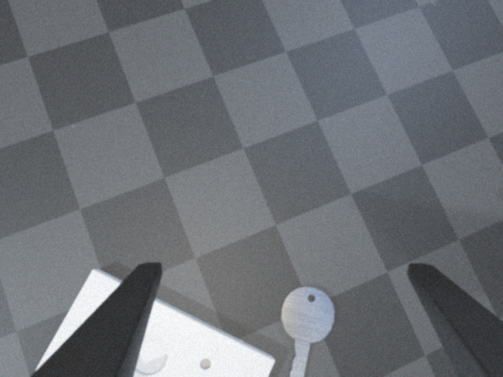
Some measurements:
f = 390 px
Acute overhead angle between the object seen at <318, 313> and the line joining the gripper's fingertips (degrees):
83
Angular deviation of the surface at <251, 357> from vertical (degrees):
90
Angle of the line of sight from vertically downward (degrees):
12
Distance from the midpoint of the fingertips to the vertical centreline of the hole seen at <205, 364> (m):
0.051
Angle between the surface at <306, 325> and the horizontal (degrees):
0
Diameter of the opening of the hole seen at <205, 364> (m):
0.006
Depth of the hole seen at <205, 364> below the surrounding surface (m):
0.006
